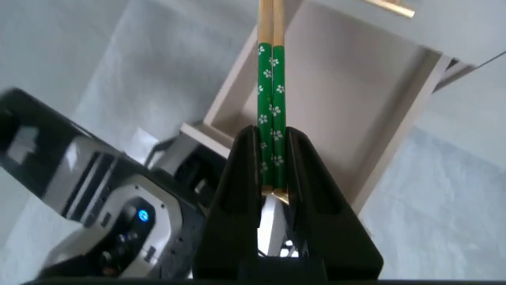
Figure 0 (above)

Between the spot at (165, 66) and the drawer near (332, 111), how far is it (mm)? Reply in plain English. Straight-line distance, the drawer near (332, 111) to the spot at (165, 66): 812 mm.
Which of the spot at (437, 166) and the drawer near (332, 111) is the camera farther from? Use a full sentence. Out of the spot at (437, 166) and the drawer near (332, 111), the one further from the camera is the spot at (437, 166).
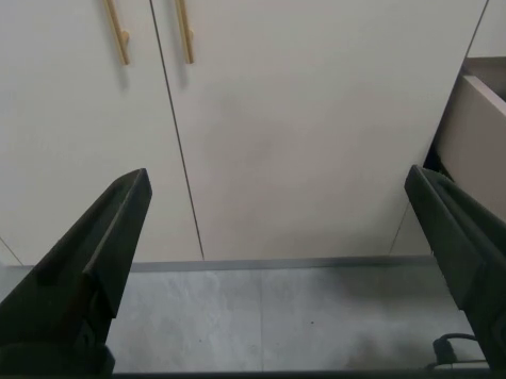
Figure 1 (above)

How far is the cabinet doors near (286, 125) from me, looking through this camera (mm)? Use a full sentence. From the lens, the cabinet doors near (286, 125) are about 520 mm away.
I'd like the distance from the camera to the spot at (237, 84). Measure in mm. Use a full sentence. The spot at (237, 84) appears at a camera distance of 473 mm.
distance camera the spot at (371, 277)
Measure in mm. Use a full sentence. Measured from the camera, the spot at (371, 277) is 822 mm away.
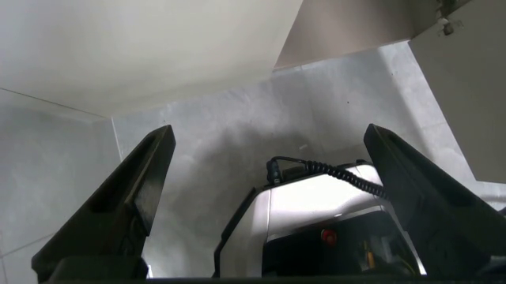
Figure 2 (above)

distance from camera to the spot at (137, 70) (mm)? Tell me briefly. The spot at (137, 70) sits 358 mm from the camera.
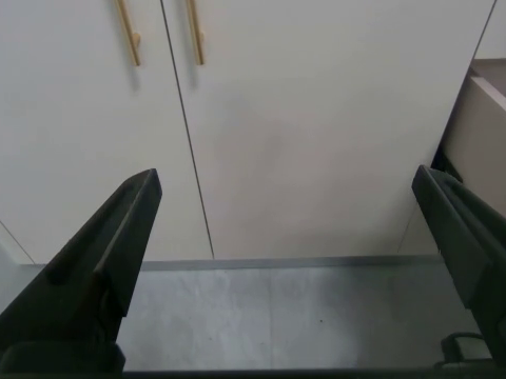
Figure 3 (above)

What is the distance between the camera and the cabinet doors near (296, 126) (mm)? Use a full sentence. Looking through the camera, the cabinet doors near (296, 126) are about 519 mm away.
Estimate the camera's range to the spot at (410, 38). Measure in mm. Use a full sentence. The z-distance from the camera to the spot at (410, 38) is 431 mm.
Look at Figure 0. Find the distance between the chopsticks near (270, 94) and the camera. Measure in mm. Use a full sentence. By my estimate, the chopsticks near (270, 94) are 140 mm from the camera.
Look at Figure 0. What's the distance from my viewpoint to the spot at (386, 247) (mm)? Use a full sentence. The z-distance from the camera to the spot at (386, 247) is 901 mm.
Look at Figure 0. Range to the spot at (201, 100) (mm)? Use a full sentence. The estimated depth of the spot at (201, 100) from the camera is 1089 mm.
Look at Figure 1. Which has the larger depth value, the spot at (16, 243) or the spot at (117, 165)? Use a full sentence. Between the spot at (16, 243) and the spot at (117, 165), the more distant from the lens is the spot at (16, 243).
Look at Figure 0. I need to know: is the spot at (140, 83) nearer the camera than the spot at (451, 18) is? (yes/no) no
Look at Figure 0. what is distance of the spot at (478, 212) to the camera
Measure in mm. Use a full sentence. The photo places the spot at (478, 212) at a depth of 847 mm.
